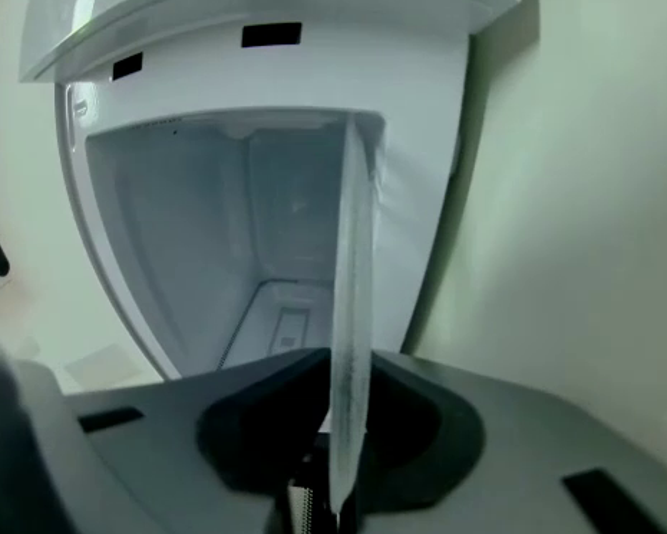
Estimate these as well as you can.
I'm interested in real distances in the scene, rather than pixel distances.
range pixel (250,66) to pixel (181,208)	17.5 cm
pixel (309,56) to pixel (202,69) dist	4.7 cm
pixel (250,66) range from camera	6.2 cm
